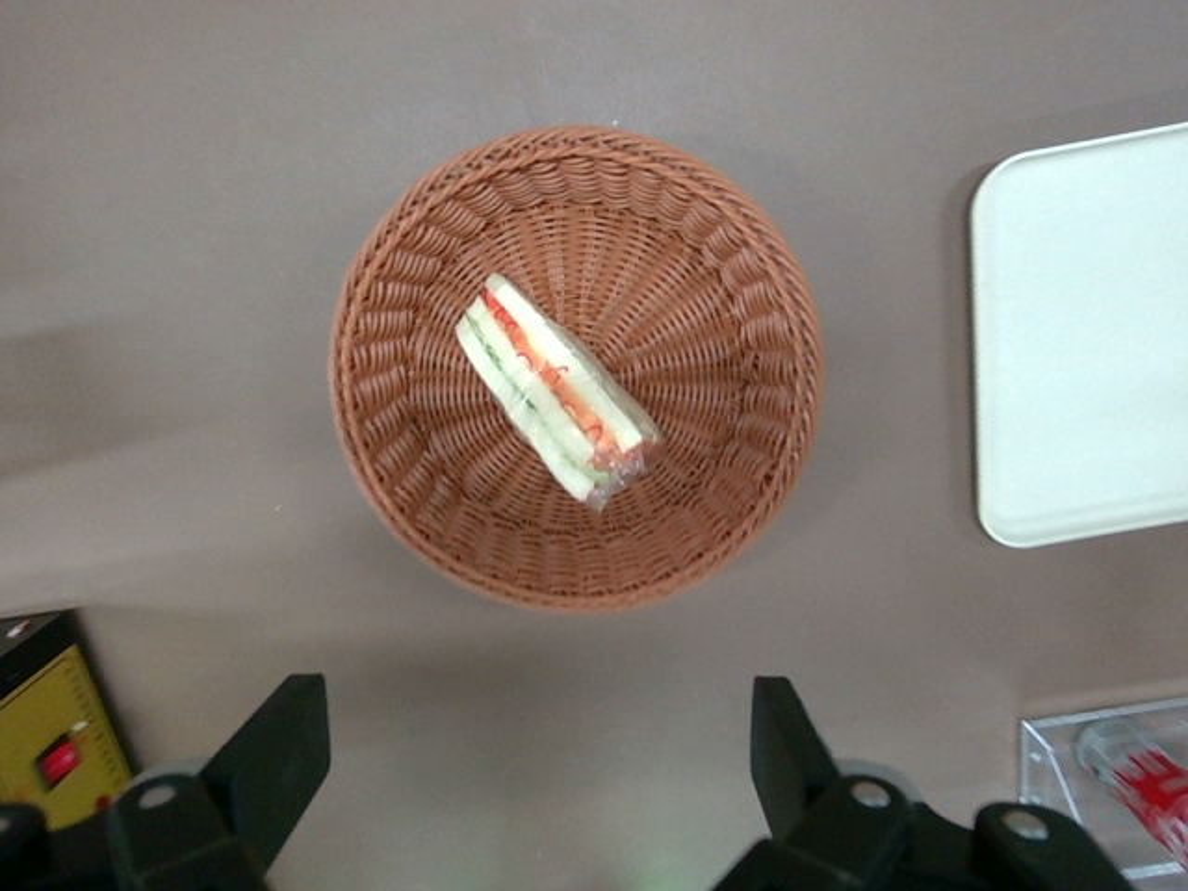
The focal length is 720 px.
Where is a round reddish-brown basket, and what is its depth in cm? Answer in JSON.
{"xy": [407, 479], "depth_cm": 46.0}
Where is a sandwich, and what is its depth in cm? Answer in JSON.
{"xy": [555, 387], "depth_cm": 38.3}
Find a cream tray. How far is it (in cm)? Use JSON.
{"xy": [1081, 336], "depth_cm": 47.4}
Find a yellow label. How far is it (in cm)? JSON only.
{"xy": [52, 745], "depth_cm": 48.4}
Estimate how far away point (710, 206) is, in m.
0.400
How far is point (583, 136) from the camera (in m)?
0.381
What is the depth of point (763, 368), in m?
0.452
